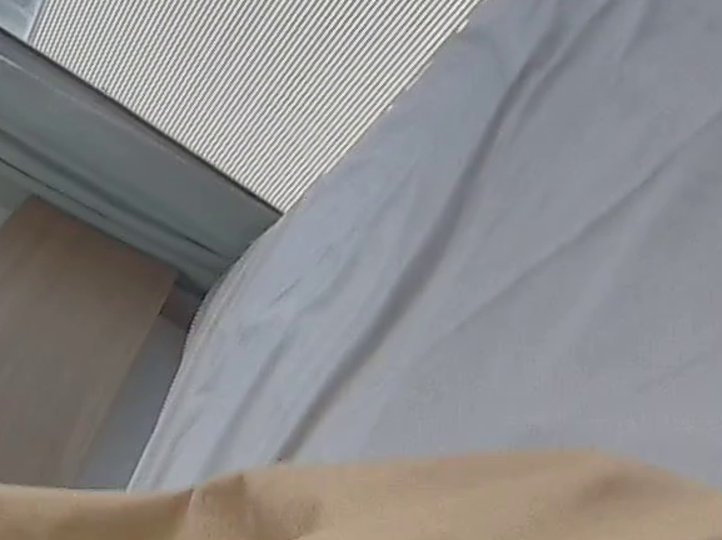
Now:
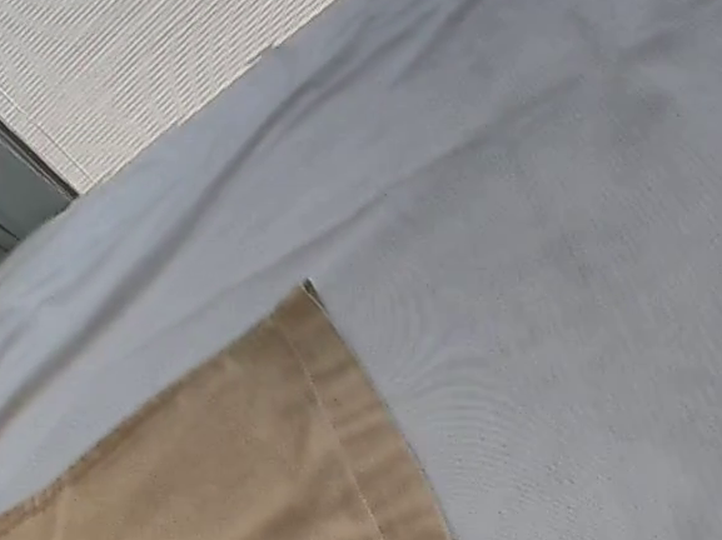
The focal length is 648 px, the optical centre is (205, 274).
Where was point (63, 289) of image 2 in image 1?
[316, 297]
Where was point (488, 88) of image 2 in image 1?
out of view
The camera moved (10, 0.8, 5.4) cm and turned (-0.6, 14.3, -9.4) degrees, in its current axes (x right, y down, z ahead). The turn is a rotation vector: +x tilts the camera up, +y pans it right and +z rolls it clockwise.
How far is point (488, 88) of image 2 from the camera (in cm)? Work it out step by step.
Same point in image 1: out of view, so can't triangulate
Estimated depth ≈ 34.8 cm
